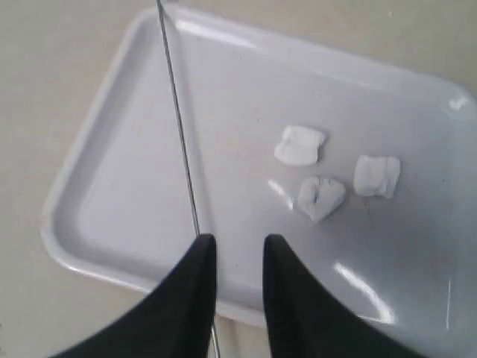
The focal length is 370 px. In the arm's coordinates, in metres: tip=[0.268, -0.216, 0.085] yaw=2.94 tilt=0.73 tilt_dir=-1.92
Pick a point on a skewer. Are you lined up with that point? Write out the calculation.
Skewer: at (180, 127)
Spot straight below the gripper: (216, 278)
Offset right in the image ≈ -0.026 m
Offset up in the image ≈ 0.098 m
Image right, in the arm's axes = (cos(yaw), sin(yaw)) = (cos(2.94), sin(2.94)) = (-0.980, 0.200)
Image up, in the arm's axes = (-sin(yaw), cos(yaw)) = (-0.200, -0.980)
Move = offset right × image right + offset up × image up = -0.026 × (-0.980, 0.200) + 0.098 × (-0.200, -0.980) = (0.006, -0.101) m
New position = tip + move = (0.268, -0.216) + (0.006, -0.101) = (0.274, -0.317) m
Length of the move = √(0.006² + (-0.101)²) = 0.101 m
Lined up (within 0.02 m)? 0.101 ≥ 0.02, so no
